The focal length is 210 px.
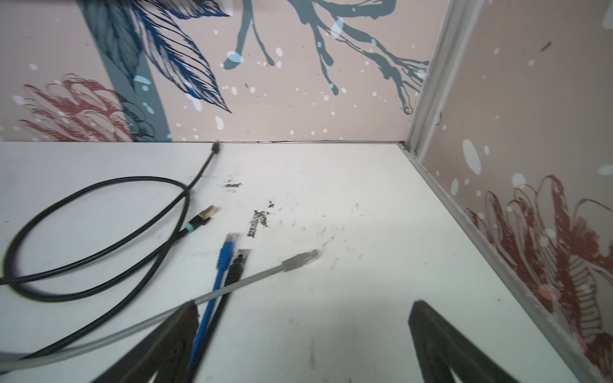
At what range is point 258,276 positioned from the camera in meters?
0.235

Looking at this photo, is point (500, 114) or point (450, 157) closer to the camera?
point (500, 114)

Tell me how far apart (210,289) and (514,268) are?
400 mm

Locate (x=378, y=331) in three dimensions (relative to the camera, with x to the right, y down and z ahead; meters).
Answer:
(0.068, 0.125, 0.200)

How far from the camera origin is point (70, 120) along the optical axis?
1.524ft

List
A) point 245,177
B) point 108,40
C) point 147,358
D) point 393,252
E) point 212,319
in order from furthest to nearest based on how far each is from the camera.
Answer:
point 108,40
point 245,177
point 393,252
point 212,319
point 147,358

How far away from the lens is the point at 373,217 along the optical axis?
31.1 centimetres

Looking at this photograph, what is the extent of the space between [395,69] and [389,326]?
1.435 ft

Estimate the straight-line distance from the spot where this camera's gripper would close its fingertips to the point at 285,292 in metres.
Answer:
0.141

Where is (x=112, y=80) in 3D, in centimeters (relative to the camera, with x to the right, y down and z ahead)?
(-38.9, -20.2, 43.2)

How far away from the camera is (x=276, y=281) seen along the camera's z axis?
9.16 inches

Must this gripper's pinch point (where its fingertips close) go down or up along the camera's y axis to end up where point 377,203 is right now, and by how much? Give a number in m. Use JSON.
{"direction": "up", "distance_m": 0.029}

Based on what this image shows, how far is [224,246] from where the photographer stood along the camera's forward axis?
0.831 feet

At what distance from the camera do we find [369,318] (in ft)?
0.682

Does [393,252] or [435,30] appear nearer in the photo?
[393,252]

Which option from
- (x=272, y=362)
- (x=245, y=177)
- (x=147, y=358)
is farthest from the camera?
(x=245, y=177)

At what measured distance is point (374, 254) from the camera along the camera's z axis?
26.3 cm

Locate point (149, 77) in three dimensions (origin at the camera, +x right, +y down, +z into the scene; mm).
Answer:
(-314, -210, 433)

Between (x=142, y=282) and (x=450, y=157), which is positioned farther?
(x=450, y=157)

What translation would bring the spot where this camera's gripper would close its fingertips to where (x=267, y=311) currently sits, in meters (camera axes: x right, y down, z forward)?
(-0.036, 0.062, 0.115)

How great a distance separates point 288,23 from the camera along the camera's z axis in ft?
1.300

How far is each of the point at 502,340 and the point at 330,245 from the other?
178 mm

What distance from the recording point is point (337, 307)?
8.47 inches

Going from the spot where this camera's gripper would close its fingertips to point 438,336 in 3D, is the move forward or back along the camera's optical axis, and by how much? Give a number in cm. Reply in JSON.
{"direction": "back", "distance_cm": 1.9}

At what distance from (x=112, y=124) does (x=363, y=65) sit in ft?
1.822

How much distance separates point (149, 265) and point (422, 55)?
55.6cm

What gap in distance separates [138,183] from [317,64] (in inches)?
15.06
